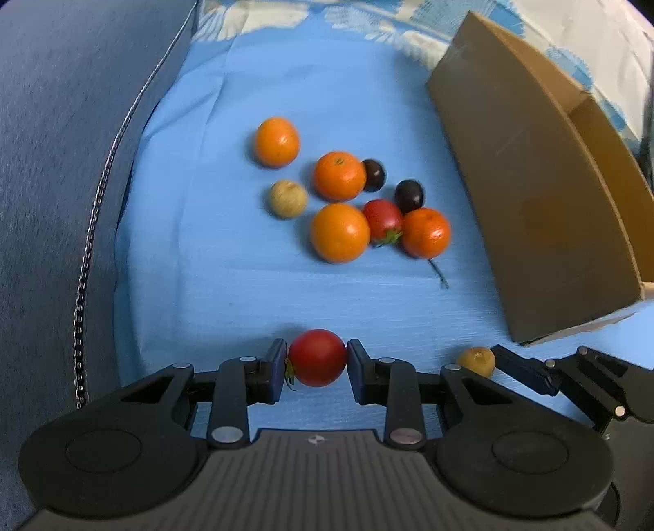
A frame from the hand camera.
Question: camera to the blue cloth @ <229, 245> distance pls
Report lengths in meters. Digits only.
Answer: 0.199

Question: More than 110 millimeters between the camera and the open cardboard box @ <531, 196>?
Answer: yes

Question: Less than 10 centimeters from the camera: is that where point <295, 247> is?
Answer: no

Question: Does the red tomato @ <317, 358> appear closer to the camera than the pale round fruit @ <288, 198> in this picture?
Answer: yes

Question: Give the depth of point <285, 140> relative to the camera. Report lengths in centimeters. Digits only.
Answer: 21.4

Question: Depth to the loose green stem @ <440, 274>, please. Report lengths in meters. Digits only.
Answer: 0.235

